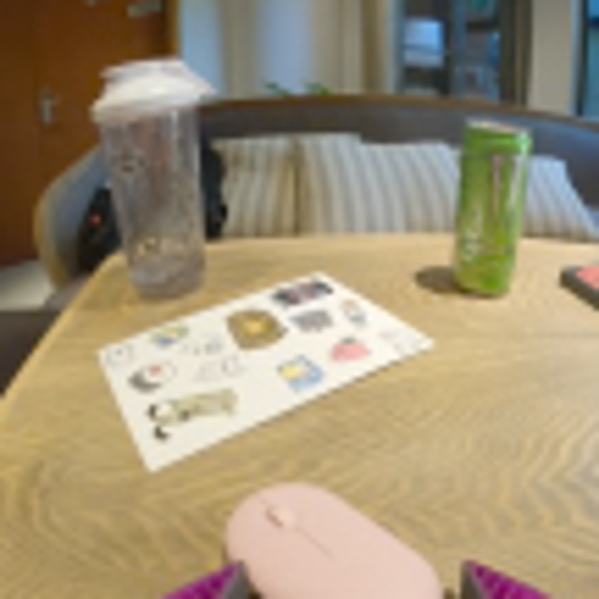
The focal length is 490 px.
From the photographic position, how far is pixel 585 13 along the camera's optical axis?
171.2cm

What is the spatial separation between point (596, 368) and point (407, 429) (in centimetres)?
16.3

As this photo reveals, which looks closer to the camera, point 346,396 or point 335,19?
point 346,396

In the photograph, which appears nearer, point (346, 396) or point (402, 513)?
point (402, 513)

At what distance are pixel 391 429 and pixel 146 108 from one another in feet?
0.969

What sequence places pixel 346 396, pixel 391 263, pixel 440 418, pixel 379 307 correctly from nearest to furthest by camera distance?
pixel 440 418 → pixel 346 396 → pixel 379 307 → pixel 391 263

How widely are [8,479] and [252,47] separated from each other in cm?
266.3

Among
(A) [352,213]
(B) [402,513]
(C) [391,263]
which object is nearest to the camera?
(B) [402,513]

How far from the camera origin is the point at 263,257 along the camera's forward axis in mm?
502

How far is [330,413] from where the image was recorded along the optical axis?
11.16 inches

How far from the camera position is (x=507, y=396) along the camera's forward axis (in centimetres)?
28.6

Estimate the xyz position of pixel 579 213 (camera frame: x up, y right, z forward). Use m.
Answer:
(0.250, 0.702, 1.085)

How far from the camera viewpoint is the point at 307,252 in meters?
0.507

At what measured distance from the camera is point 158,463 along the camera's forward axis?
0.830ft

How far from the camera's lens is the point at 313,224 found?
3.626 ft

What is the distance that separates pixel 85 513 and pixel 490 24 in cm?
283.1

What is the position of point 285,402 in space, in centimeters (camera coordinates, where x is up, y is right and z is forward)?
(-6.2, -0.9, 29.3)

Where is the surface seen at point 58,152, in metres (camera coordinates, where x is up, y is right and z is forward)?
(0.951, -1.468, 2.597)

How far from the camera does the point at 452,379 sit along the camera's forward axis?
0.305 meters

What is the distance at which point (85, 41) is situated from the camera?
234.8 cm

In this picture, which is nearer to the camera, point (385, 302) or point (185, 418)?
point (185, 418)

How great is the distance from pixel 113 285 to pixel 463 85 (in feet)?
7.804

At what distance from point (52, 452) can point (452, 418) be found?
0.248 meters
